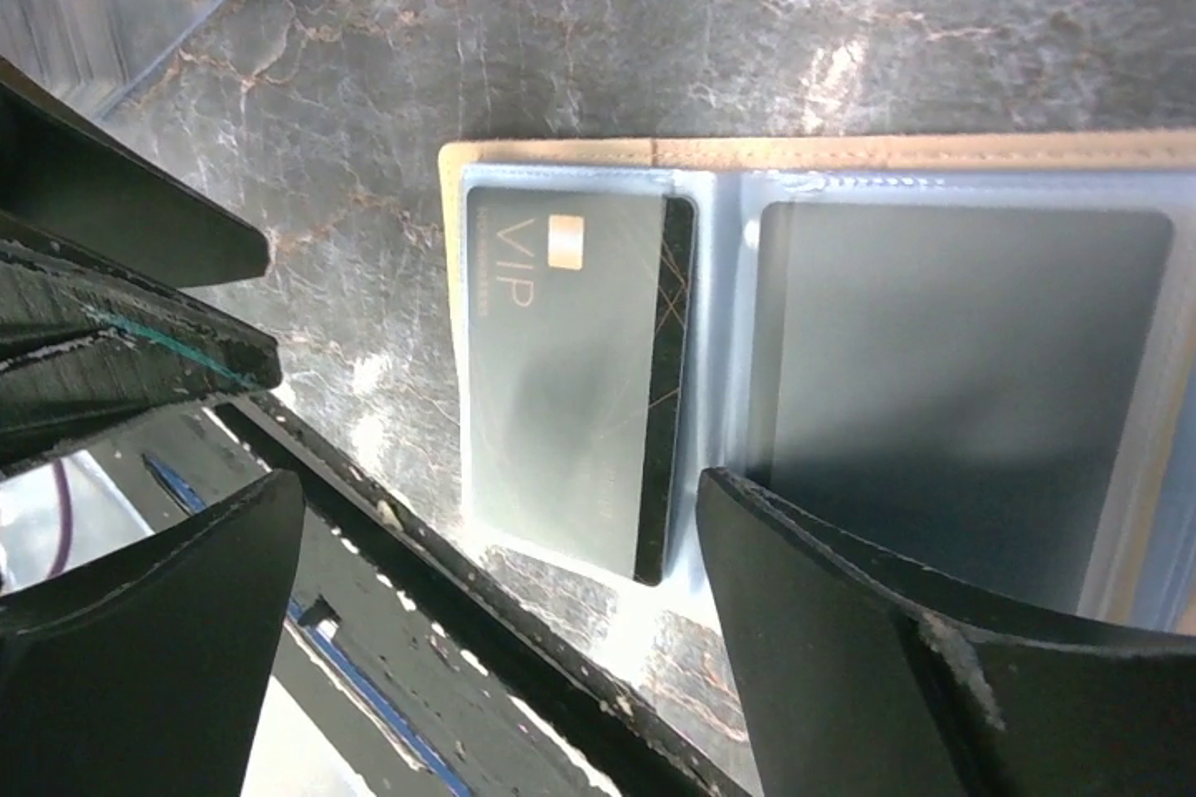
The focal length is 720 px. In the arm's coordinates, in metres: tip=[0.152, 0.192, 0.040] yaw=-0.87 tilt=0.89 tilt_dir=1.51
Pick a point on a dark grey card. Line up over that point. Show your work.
Dark grey card: at (570, 382)
Where the gripper would land: (569, 451)
Error right in the picture ~ 0.000 m
Error up in the picture ~ 0.017 m
Picture right, in the arm's axes = (cos(yaw), sin(yaw)) = (cos(-0.87), sin(-0.87)) = (0.645, -0.764)
Picture up, in the arm's axes = (-sin(yaw), cos(yaw)) = (0.764, 0.645)
Move = error right * picture right + error up * picture up = 0.000 * (0.645, -0.764) + 0.017 * (0.764, 0.645) = (0.013, 0.011) m
Goal = tip + move = (0.152, 0.192) + (0.013, 0.011) = (0.165, 0.203) m
Distance to move = sqrt(0.013**2 + 0.011**2) = 0.017 m
Lined up before the move (within 0.02 m)? 0.017 < 0.02, so yes
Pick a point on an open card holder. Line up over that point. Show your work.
Open card holder: at (553, 153)
Where the gripper would land: (569, 451)
Error right in the picture ~ -0.014 m
Error up in the picture ~ 0.066 m
Picture right, in the arm's axes = (cos(yaw), sin(yaw)) = (cos(-0.87), sin(-0.87)) = (0.645, -0.764)
Picture up, in the arm's axes = (-sin(yaw), cos(yaw)) = (0.764, 0.645)
Move = error right * picture right + error up * picture up = -0.014 * (0.645, -0.764) + 0.066 * (0.764, 0.645) = (0.041, 0.053) m
Goal = tip + move = (0.152, 0.192) + (0.041, 0.053) = (0.193, 0.245) m
Distance to move = sqrt(0.041**2 + 0.053**2) = 0.067 m
Lined up before the move (within 0.02 m)? 0.067 >= 0.02, so no
